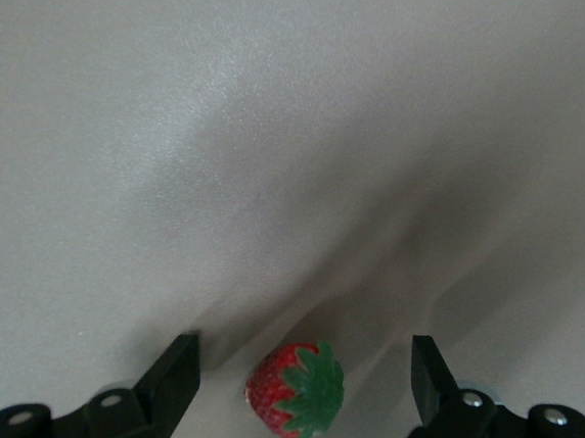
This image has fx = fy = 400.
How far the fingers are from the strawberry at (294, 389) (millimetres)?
33

